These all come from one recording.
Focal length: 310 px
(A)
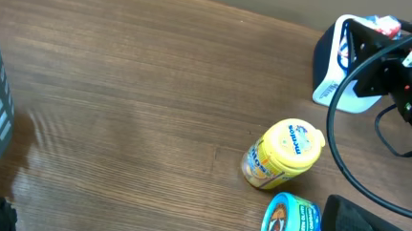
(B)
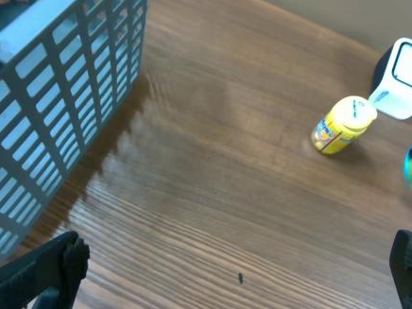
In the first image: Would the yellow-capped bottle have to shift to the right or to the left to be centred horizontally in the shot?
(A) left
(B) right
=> (A) left
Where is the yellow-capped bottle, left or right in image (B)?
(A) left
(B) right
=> (B) right
